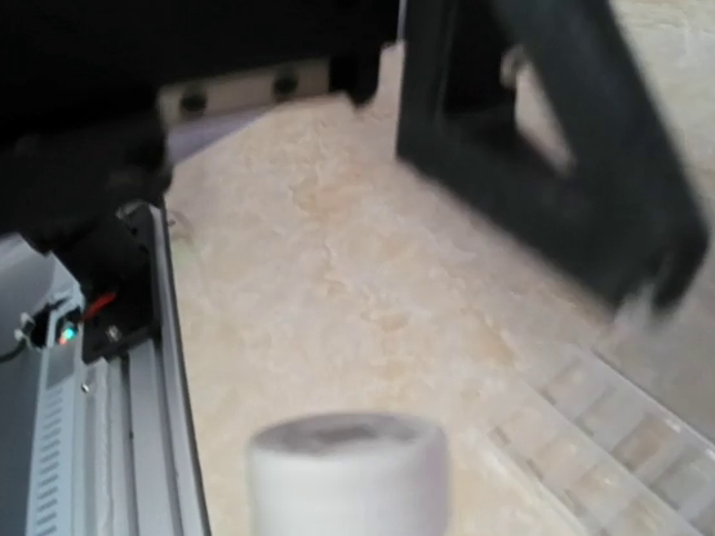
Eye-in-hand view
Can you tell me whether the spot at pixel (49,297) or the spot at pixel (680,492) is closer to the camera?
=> The spot at pixel (680,492)
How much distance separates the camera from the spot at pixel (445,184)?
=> 124 millimeters
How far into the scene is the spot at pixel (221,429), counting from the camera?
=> 391 millimeters
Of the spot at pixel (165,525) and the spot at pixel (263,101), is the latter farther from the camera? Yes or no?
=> No
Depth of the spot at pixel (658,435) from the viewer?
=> 279 millimeters
